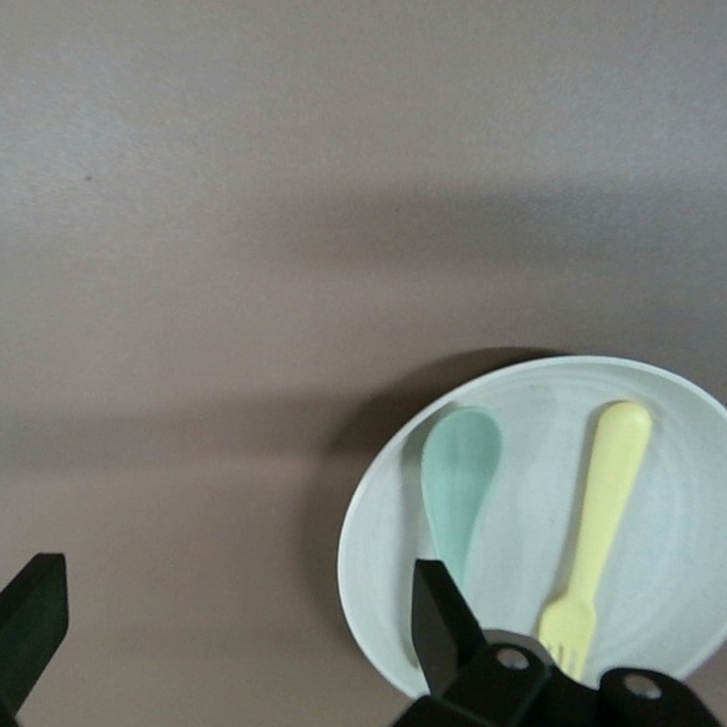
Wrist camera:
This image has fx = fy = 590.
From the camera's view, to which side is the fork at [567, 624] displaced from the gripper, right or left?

right

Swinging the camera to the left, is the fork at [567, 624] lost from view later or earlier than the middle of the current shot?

earlier

